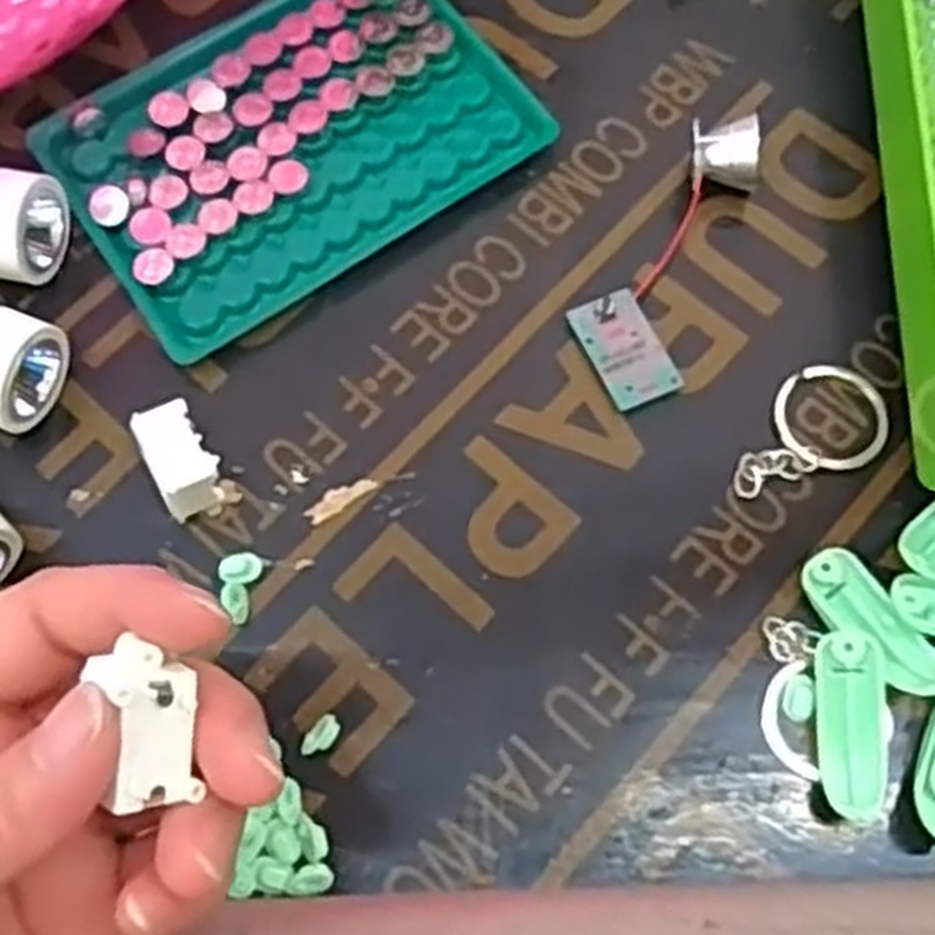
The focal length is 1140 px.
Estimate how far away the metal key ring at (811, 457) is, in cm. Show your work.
Edges: (732, 475), (890, 429)
Real size ≈ 4.3 cm
Apparent size = √((890 - 732)² + (475 - 429)²) = 165 px
Depth = focal length · real size / apparent size = 1140 · 4.3 / 165 = 29.7 cm
